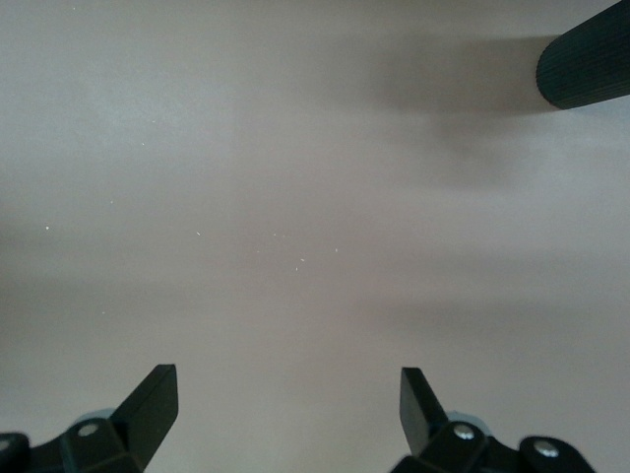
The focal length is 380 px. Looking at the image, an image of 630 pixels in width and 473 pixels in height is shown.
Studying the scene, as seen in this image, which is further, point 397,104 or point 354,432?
point 354,432

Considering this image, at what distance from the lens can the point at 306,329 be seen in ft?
1.89

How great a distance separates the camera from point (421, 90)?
514mm

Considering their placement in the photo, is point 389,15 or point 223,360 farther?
point 223,360

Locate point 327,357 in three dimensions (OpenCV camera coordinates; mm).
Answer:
(15, 182, 582)

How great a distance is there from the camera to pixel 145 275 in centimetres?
56.3

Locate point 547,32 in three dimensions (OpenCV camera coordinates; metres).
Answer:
(0.305, -0.273, 0.500)

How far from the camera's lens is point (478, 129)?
0.52 m

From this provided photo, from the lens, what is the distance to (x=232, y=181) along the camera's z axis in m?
0.54

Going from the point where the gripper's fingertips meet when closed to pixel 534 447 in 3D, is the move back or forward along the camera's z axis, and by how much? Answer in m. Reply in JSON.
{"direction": "back", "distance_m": 0.067}

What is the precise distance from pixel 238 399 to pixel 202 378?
0.07m

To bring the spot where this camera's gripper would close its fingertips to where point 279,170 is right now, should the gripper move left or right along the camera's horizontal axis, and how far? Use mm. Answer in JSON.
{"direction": "left", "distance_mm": 43}

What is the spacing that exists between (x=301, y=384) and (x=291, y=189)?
11.85 inches

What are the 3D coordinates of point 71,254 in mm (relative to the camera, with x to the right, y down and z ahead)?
(-364, 25, 559)

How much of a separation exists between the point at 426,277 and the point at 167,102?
0.44 meters

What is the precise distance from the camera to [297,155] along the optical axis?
531 mm

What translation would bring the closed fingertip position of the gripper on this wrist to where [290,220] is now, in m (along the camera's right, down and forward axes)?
(-0.027, -0.085, 0.382)

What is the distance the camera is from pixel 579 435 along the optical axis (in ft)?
1.97

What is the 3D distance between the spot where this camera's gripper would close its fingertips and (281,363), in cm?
44.4

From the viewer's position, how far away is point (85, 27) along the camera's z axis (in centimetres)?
50.4

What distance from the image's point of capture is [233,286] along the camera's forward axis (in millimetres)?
564

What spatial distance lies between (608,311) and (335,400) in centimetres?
43.5

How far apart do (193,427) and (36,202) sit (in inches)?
16.34

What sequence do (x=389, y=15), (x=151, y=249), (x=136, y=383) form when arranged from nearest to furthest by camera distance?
(x=389, y=15) < (x=151, y=249) < (x=136, y=383)

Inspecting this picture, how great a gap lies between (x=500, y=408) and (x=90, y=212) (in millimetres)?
690

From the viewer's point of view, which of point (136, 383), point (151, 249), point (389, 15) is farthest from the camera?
point (136, 383)
